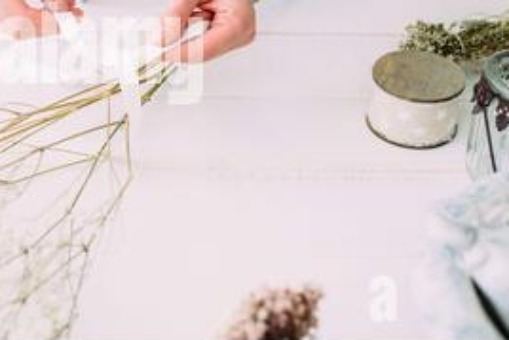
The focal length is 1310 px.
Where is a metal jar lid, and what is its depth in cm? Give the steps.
Location: (418, 76)
Edge pixels: (375, 71), (464, 82)
Apparent size = √((464 - 375)² + (82 - 71)²) = 90 px
True size ≈ 7.0 cm
Depth = focal length × true size / apparent size = 1310 × 7.0 / 90 = 101.9 cm
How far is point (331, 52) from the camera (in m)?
1.112
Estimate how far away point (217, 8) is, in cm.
105.3
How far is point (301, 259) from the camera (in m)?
0.958
